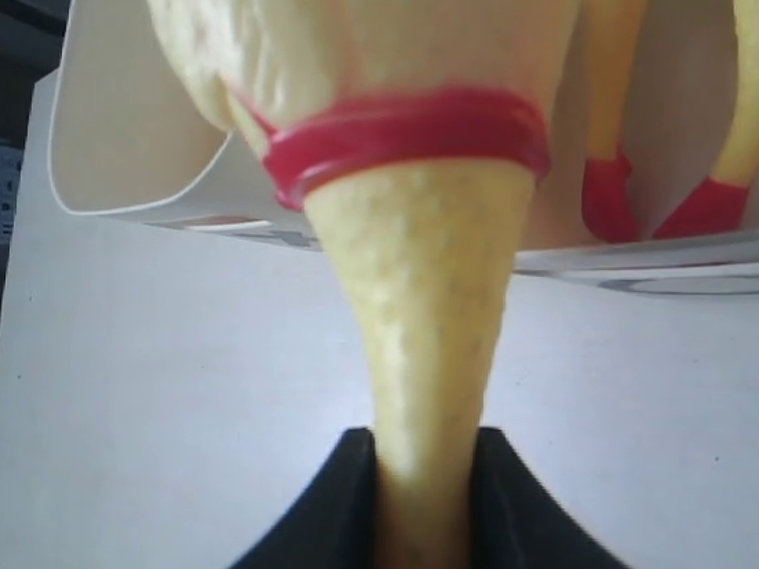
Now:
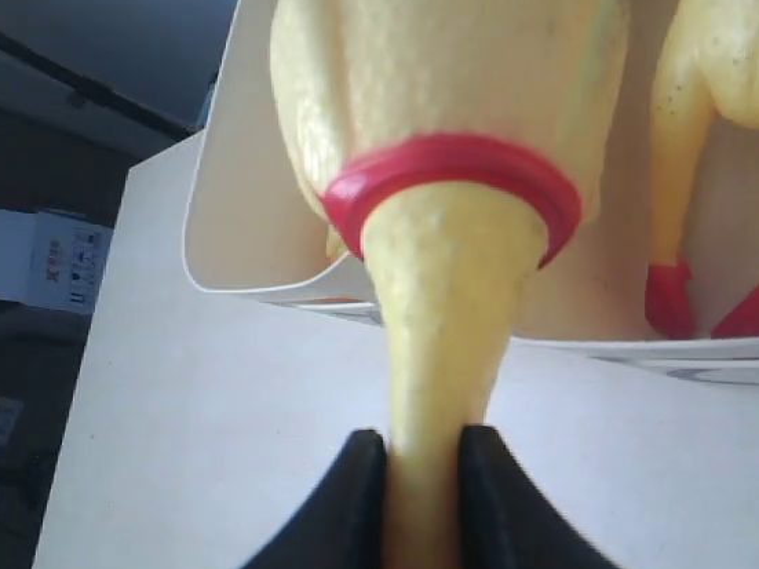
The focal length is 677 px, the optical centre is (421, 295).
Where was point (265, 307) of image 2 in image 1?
[181, 232]
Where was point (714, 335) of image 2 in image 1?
[657, 237]
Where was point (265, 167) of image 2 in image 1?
[146, 65]
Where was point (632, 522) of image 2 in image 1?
[569, 451]
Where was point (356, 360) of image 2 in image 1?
[278, 286]
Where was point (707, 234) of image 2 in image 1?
[651, 123]
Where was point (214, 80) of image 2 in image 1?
out of view
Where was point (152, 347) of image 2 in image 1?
[69, 280]
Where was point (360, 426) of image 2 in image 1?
[285, 357]
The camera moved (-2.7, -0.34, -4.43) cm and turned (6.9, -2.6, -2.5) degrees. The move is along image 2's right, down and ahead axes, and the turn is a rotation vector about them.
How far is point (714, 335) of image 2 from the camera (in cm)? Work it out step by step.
Match in image 1: (657, 237)
Lens distortion: small
Without the rotation = (657, 237) rotated by (-6.9, 2.6, 2.5) degrees = (692, 330)
Parallax in x = 692 - 714 = -22 px
Pixels from centre = 692 - 421 = 271 px
Depth = (focal length * move right - pixels from centre * move ahead) / parallax = (677 * (-2.7) - 271 * (-4.43)) / (-22) = (-1827.9 - (-1200.53)) / (-22) = -627.37 / (-22) = 28.5 cm
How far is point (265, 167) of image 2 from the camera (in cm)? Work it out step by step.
Match in image 1: (146, 65)
Lens distortion: small
Without the rotation = (146, 65) rotated by (-6.9, 2.6, 2.5) degrees = (198, 145)
Parallax in x = 198 - 265 = -67 px
Pixels from centre = 198 - 421 = -223 px
Depth = (focal length * move right - pixels from centre * move ahead) / parallax = (677 * (-2.7) - (-223) * (-4.43)) / (-67) = (-1827.9 - 987.89) / (-67) = -2815.79 / (-67) = 42.0 cm
